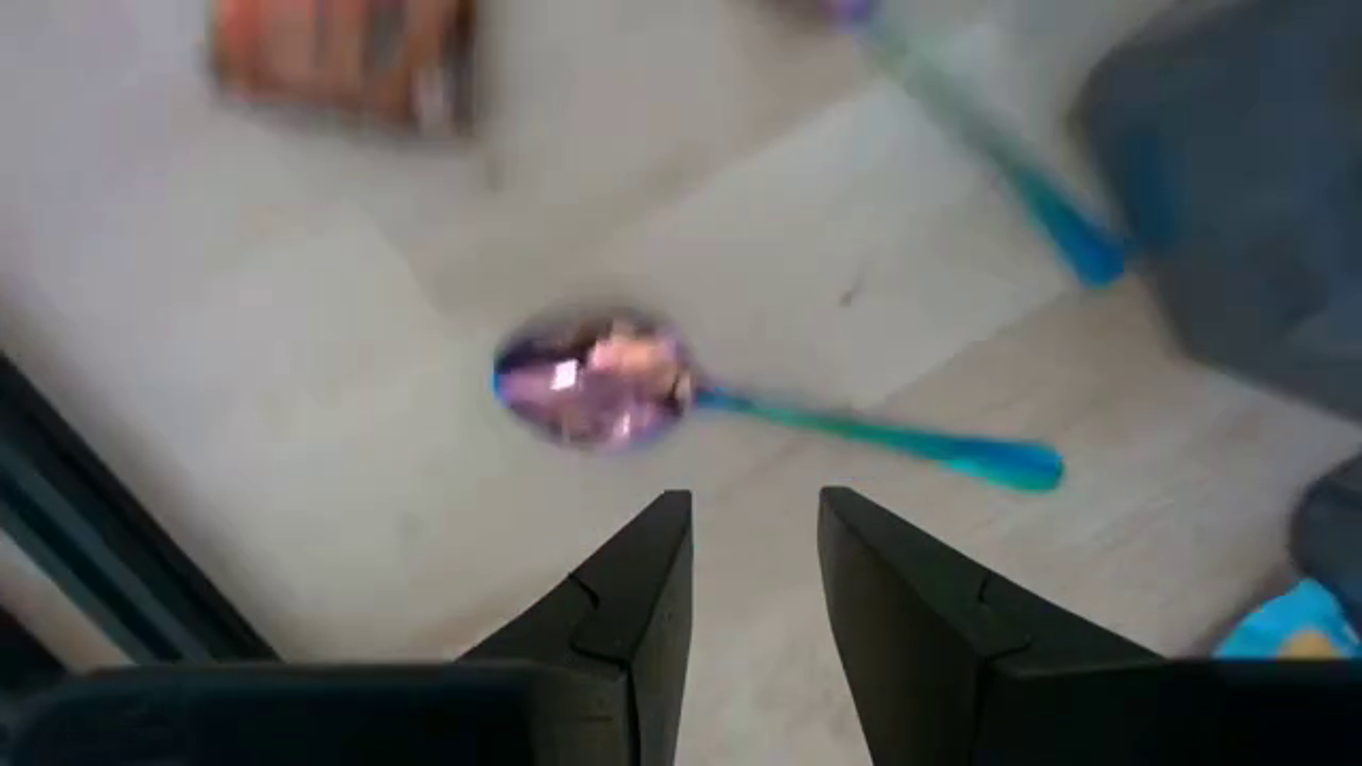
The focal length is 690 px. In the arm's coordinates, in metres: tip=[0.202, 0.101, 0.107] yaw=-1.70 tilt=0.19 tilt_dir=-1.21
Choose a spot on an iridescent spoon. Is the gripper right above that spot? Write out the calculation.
Iridescent spoon: pixel (599, 381)
Spot straight below the gripper: (659, 357)
Gap right in the image ≈ -0.020 m
Gap up in the image ≈ -0.007 m
Image right, in the arm's axes = (cos(yaw), sin(yaw)) = (cos(-1.70), sin(-1.70)) = (-0.129, -0.992)
Image up, in the arm's axes = (-sin(yaw), cos(yaw)) = (0.992, -0.129)
Move = gap right × image right + gap up × image up = -0.020 × (-0.129, -0.992) + (-0.007) × (0.992, -0.129) = (-0.004, 0.021) m
New position = tip + move = (0.202, 0.101) + (-0.004, 0.021) = (0.198, 0.122) m
Length of the move = √((-0.004)² + 0.021²) = 0.021 m
Lined up (within 0.02 m)? 0.021 ≥ 0.02, so no
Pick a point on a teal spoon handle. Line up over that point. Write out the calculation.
Teal spoon handle: pixel (1014, 464)
Spot straight below the gripper: (659, 357)
Gap right in the image ≈ 0.128 m
Gap up in the image ≈ -0.044 m
Image right, in the arm's axes = (cos(yaw), sin(yaw)) = (cos(-1.70), sin(-1.70)) = (-0.129, -0.992)
Image up, in the arm's axes = (-sin(yaw), cos(yaw)) = (0.992, -0.129)
Move = gap right × image right + gap up × image up = 0.128 × (-0.129, -0.992) + (-0.044) × (0.992, -0.129) = (-0.060, -0.121) m
New position = tip + move = (0.202, 0.101) + (-0.060, -0.121) = (0.142, -0.020) m
Length of the move = √((-0.060)² + (-0.121)²) = 0.135 m
Lined up to begin with (within 0.02 m)? 0.135 ≥ 0.02, so no
